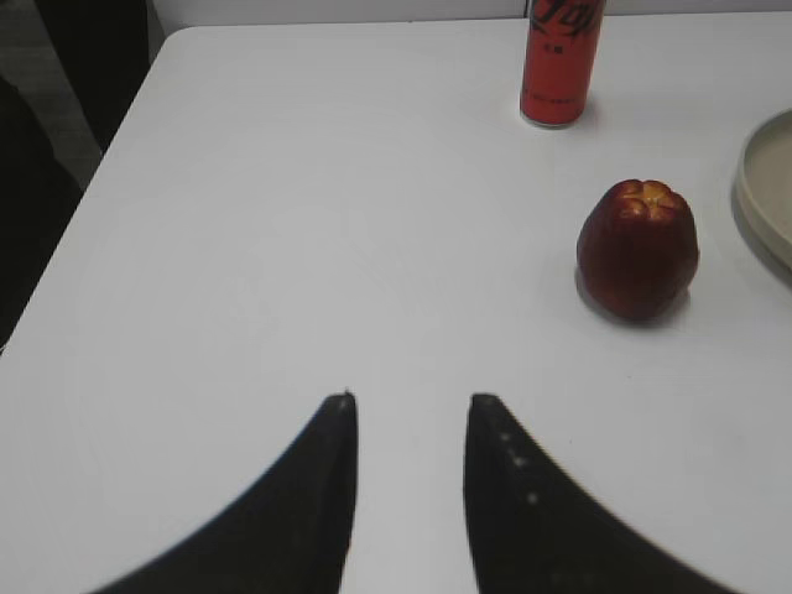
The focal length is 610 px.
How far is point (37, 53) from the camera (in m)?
2.060
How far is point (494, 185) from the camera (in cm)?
46.4
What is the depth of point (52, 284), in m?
0.412
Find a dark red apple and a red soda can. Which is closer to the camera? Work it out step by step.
Dark red apple: pixel (637, 250), depth ≈ 34.0 cm
Red soda can: pixel (562, 63), depth ≈ 46.6 cm
Depths: 34.0 < 46.6
Closer: dark red apple
